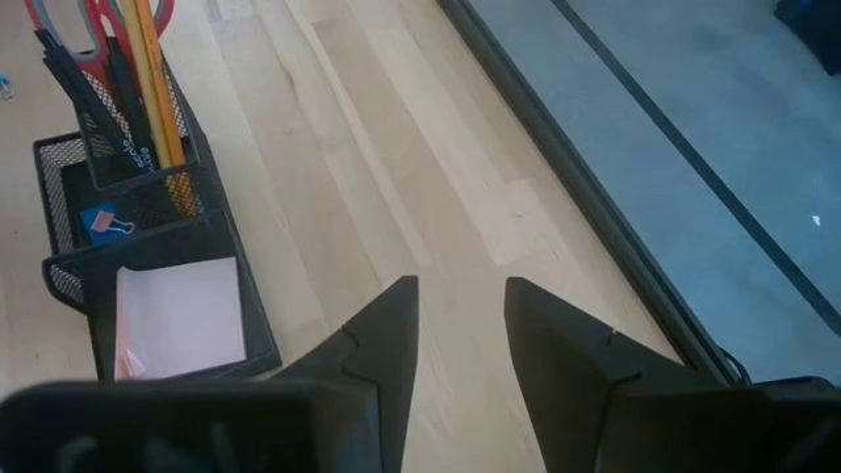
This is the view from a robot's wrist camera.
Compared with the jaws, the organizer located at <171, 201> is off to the left.
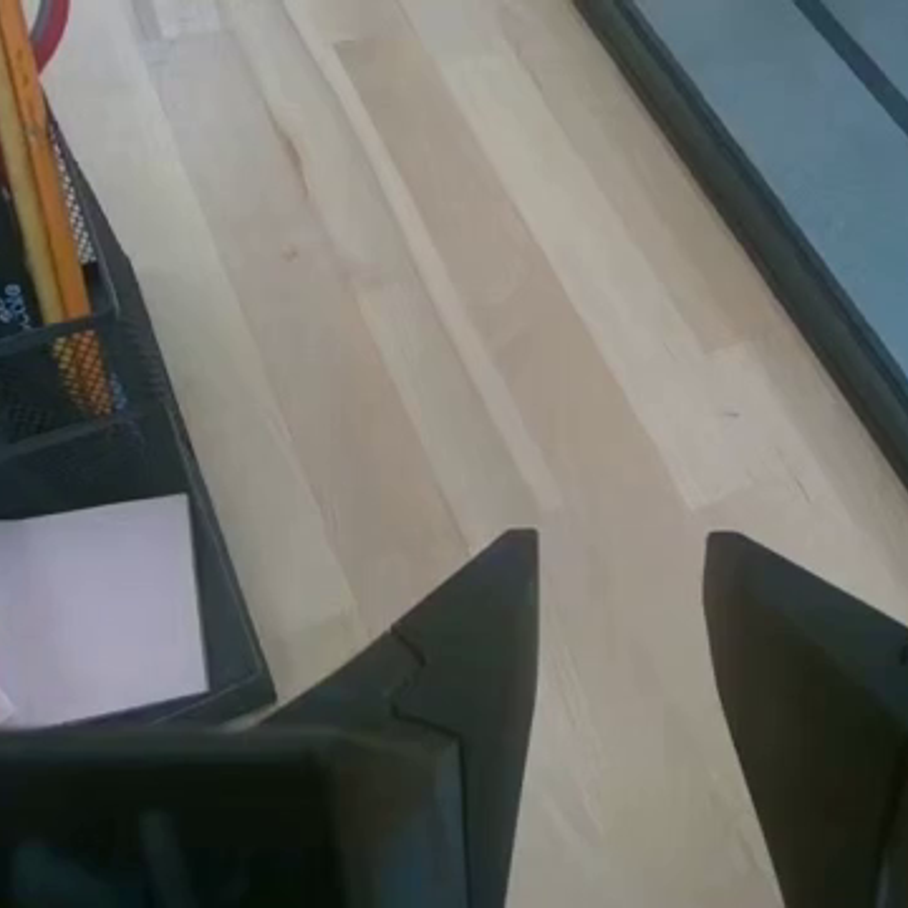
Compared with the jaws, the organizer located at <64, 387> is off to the left.
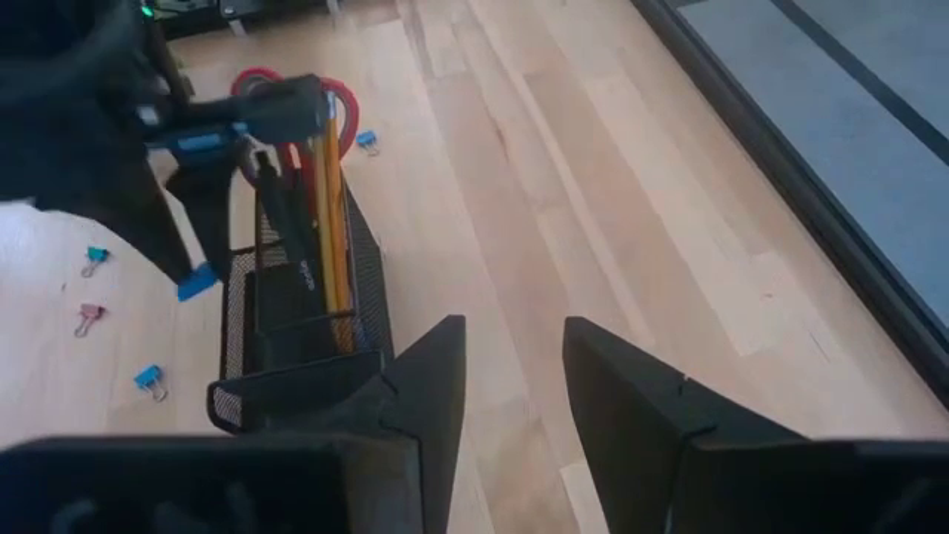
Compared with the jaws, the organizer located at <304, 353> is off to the left.
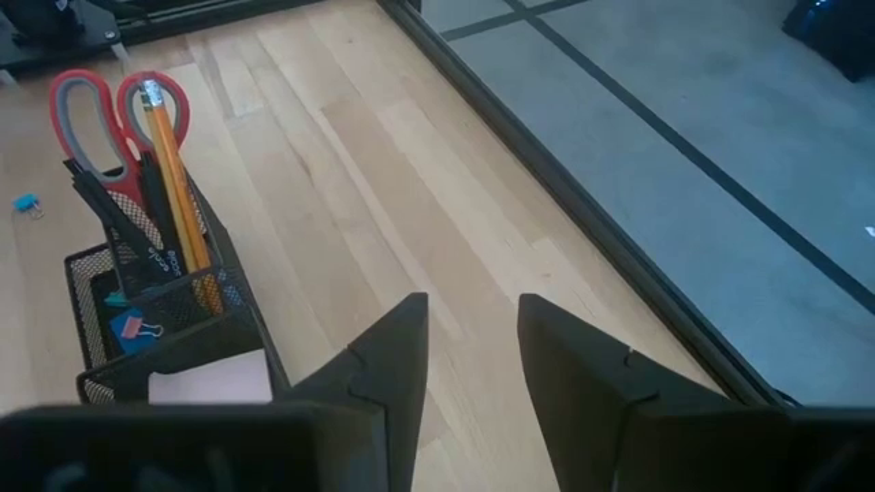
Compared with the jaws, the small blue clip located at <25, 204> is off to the left.
